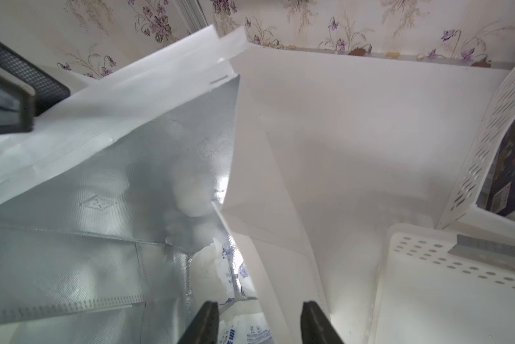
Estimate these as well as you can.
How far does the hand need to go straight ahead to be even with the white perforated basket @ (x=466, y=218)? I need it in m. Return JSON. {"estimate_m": 0.144}
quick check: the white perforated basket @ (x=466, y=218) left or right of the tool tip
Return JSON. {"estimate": "right"}
